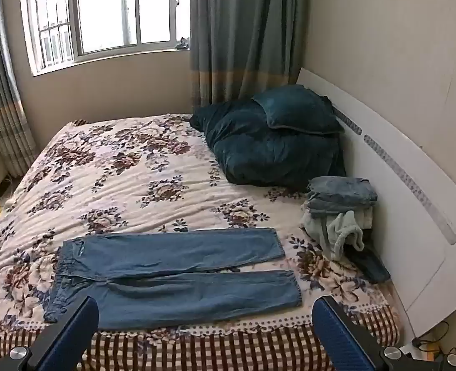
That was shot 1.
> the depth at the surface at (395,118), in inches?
38.6 inches
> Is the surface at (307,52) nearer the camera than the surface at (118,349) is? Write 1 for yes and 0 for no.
0
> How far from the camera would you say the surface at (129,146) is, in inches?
59.9 inches
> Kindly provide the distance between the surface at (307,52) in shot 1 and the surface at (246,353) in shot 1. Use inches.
80.3 inches
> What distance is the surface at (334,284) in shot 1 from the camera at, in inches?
33.5 inches
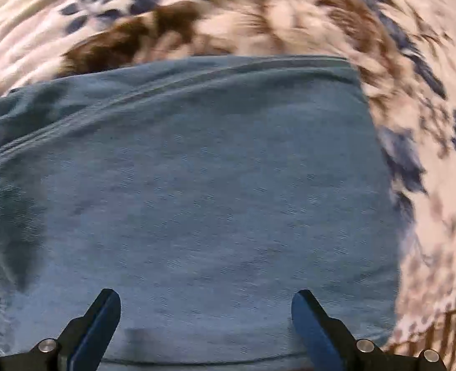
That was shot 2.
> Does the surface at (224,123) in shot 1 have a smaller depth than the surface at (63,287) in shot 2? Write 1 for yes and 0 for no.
0
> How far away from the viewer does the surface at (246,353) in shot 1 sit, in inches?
25.0 inches
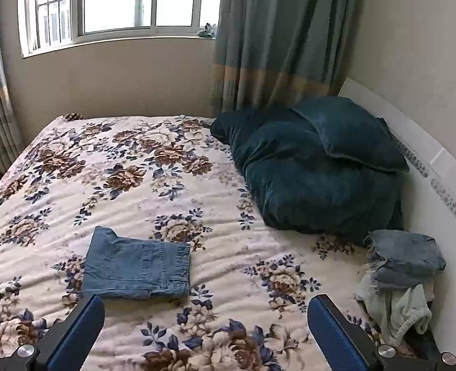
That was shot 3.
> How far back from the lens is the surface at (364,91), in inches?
52.8 inches
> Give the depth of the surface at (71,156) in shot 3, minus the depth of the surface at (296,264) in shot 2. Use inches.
38.3 inches
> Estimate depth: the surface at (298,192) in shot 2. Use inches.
5.7 inches
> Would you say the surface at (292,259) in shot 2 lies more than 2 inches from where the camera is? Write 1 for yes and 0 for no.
1
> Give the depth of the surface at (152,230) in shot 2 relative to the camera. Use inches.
5.3 inches
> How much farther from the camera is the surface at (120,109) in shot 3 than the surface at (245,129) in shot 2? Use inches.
61.5 inches
